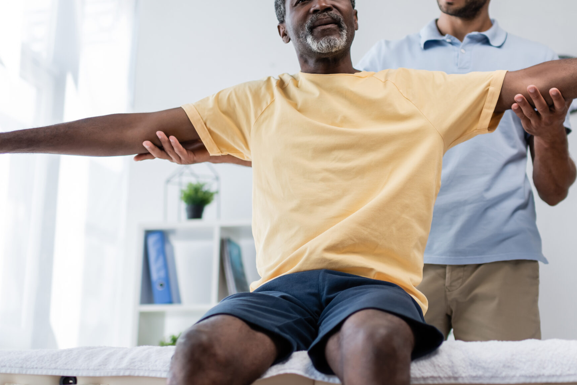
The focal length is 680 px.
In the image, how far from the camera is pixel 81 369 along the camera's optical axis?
1177 mm

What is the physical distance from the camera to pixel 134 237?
2913 mm

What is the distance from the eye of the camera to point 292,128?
4.44 feet

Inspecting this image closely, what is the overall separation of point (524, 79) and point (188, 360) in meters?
0.83

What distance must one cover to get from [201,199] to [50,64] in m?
0.71

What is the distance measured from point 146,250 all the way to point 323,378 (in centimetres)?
165

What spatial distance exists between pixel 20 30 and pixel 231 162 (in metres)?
1.06

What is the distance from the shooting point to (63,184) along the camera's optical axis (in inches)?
98.2

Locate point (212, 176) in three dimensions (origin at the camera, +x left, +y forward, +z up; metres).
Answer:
(0.31, 2.85, 0.07)

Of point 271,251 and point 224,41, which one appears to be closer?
point 271,251

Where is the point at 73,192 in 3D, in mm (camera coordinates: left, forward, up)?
(784, 2558, 0)

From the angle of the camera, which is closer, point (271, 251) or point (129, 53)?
point (271, 251)

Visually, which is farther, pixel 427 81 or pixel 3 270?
pixel 3 270

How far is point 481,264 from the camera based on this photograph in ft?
5.36

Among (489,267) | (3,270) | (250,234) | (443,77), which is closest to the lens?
(443,77)

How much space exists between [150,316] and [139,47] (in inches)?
46.8

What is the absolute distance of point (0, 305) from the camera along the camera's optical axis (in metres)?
2.11

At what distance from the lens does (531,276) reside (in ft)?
5.40

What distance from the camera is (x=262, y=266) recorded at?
51.4 inches

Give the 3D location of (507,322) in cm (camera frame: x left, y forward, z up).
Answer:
(-51, 159, -31)

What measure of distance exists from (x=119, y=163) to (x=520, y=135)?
1729 mm

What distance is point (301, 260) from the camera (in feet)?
3.97

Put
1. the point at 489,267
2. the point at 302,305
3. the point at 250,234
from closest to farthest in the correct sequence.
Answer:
the point at 302,305
the point at 489,267
the point at 250,234
